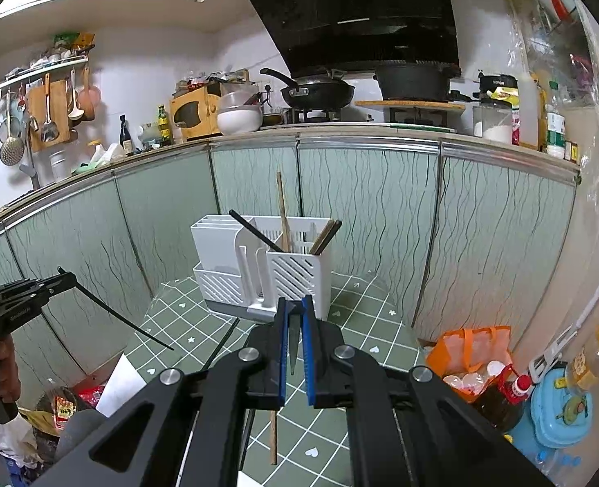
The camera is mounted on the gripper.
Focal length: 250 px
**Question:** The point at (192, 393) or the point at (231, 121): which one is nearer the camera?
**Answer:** The point at (192, 393).

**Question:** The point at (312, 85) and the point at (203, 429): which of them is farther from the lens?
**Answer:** The point at (312, 85).

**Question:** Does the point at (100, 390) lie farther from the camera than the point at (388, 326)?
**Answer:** Yes.

